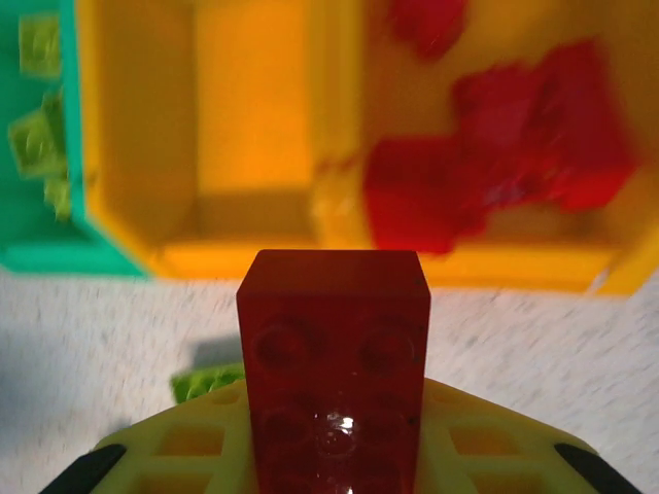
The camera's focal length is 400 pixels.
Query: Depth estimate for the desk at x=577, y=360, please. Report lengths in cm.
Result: 21 centimeters
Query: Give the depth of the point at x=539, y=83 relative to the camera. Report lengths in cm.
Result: 17 centimeters
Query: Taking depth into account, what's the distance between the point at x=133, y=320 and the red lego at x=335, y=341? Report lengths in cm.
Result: 26 centimeters
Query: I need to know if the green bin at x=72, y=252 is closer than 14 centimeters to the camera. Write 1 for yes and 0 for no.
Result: 0
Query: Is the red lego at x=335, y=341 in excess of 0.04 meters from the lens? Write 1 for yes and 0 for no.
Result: 1
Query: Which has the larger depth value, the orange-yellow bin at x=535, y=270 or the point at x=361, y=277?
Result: The orange-yellow bin at x=535, y=270
